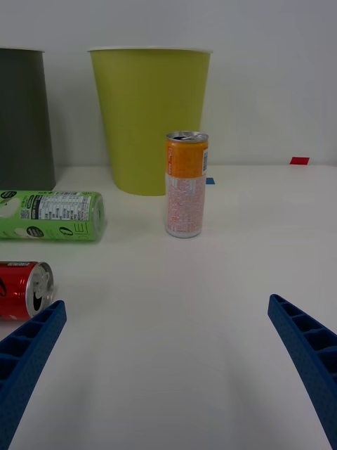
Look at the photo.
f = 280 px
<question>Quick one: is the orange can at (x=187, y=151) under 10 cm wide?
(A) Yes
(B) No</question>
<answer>(A)</answer>
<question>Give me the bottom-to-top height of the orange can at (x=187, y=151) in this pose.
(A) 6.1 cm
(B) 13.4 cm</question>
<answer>(B)</answer>
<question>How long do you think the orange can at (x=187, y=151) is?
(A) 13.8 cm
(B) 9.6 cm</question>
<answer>(A)</answer>
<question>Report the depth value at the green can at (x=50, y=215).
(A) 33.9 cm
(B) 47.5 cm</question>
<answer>(A)</answer>
